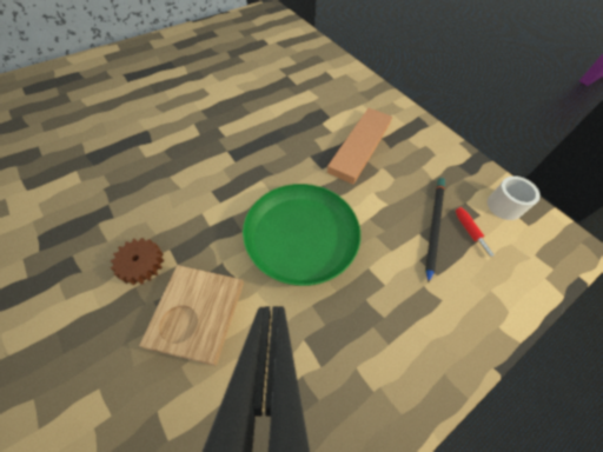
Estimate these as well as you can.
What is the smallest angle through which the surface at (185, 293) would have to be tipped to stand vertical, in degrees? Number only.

90

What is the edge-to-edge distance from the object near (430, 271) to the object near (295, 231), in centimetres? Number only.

6

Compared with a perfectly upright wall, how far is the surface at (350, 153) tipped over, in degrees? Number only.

90

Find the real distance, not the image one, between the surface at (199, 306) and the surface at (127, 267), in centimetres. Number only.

7

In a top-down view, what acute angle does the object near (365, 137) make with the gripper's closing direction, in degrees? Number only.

60

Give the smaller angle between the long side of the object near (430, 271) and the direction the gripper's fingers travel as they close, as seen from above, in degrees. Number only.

70

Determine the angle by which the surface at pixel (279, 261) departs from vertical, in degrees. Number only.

90

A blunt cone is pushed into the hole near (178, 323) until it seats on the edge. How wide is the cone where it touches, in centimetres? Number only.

3

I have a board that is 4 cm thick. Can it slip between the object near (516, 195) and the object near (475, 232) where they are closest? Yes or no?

No.

